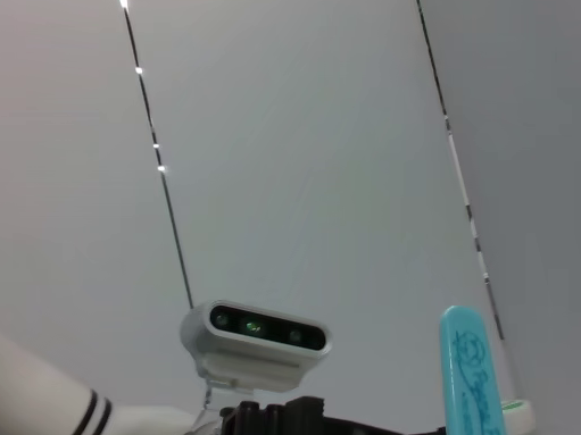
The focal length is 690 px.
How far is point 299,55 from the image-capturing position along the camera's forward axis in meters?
0.938

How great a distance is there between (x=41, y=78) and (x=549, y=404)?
0.751m

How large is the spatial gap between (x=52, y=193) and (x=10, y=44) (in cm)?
19.0

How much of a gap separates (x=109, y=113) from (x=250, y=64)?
193mm

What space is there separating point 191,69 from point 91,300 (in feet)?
1.047

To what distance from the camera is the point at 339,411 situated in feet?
2.898

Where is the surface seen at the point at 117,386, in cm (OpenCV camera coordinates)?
(-20.6, 20.3, 84.2)

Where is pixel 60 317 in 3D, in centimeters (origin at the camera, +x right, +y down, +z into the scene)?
(-27.2, 11.9, 83.9)

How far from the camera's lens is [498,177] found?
0.865m

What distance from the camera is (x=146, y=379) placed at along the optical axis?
2.787 ft

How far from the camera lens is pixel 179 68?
90.6cm

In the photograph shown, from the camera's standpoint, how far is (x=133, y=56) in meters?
0.896

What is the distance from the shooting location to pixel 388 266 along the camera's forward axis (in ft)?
3.020

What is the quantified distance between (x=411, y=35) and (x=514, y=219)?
0.308 meters

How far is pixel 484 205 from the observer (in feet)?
2.998

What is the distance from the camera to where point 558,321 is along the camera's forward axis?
2.631ft

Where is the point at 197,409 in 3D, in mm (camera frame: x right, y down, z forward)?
(-114, 236, 855)

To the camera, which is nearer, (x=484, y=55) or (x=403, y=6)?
(x=484, y=55)

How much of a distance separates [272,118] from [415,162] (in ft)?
0.680
